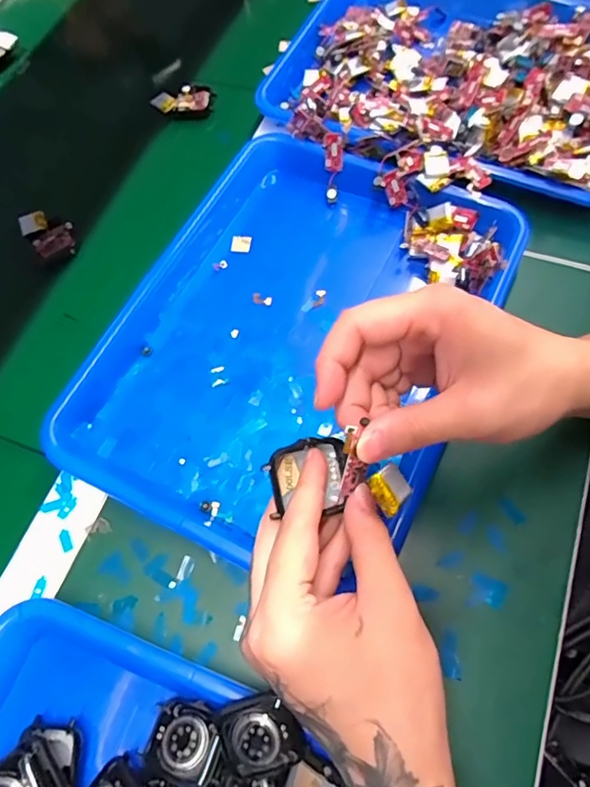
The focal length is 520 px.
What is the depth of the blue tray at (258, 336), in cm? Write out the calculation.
Edges: (451, 188), (190, 536)
Physical span ≈ 32.6 cm
Apparent span = √((451 - 190)² + (536 - 188)²) = 435 px
Depth = focal length · physical span / apparent span = 520 · 32.6 / 435 = 39.0 cm
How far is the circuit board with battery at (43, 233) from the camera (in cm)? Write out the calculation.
Edges: (21, 234), (74, 234)
Physical span ≈ 4.8 cm
Apparent span = 74 - 21 = 53 px
Depth = focal length · physical span / apparent span = 520 · 4.8 / 53 = 47.1 cm
